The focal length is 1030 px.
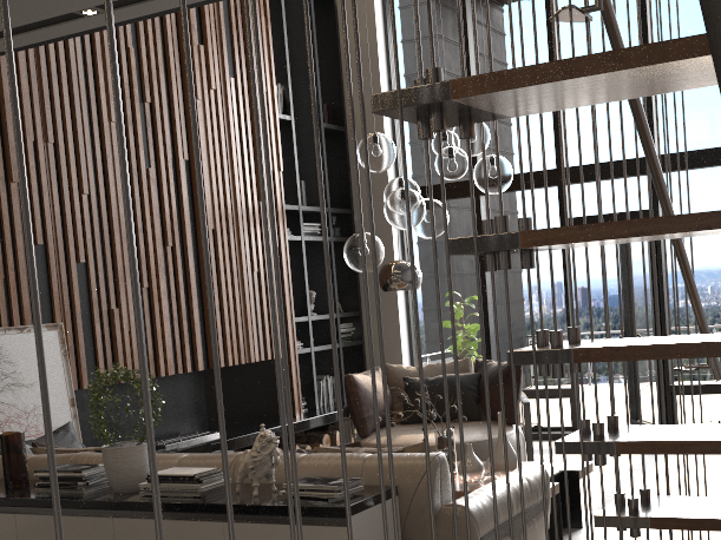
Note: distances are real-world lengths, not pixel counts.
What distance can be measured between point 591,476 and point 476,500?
12.1 feet

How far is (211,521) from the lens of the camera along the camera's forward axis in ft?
13.3

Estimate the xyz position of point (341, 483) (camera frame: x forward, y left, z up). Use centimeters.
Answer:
(391, 7, -82)

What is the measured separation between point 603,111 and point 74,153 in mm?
4810

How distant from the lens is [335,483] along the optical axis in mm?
3925

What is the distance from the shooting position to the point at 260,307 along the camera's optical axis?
8735 millimetres

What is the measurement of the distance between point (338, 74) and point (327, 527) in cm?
735

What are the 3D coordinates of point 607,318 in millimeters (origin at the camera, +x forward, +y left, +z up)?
(2356, -569, -113)

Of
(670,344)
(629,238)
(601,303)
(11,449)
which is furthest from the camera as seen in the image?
(601,303)

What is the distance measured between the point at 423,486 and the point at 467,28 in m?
6.84

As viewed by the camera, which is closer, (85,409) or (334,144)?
(85,409)

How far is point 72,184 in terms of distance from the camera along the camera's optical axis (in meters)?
7.01

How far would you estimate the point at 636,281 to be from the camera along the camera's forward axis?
384 inches

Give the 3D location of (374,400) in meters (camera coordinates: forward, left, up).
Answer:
(1.50, -0.02, -0.19)

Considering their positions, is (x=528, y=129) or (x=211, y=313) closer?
(x=211, y=313)

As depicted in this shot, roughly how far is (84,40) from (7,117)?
3.17 feet

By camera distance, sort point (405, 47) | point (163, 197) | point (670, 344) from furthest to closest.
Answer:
point (405, 47), point (163, 197), point (670, 344)

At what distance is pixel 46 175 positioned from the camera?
22.5 ft

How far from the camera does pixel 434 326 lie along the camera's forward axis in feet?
34.0

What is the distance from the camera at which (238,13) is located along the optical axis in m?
8.83

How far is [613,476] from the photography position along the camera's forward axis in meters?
7.44

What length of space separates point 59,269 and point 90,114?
112 centimetres

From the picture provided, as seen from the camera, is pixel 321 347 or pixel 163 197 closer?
pixel 163 197
